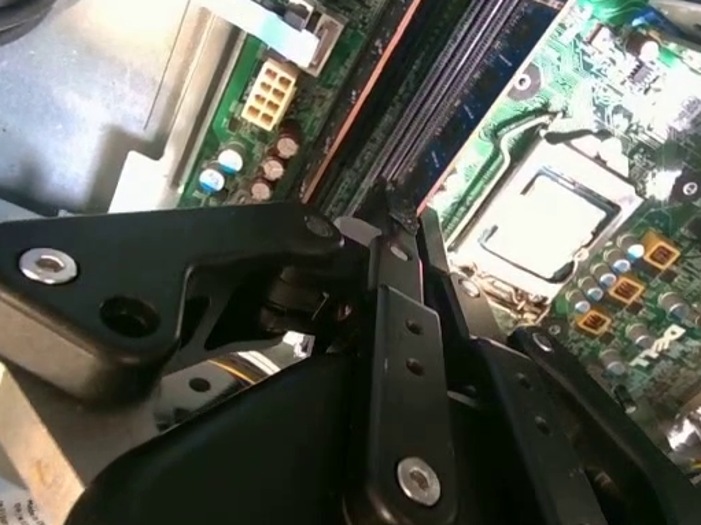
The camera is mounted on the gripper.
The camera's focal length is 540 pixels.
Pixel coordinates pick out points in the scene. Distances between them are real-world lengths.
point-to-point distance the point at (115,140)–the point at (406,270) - 0.136 m
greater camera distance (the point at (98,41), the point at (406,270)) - the point at (98,41)
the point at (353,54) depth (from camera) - 0.161 m
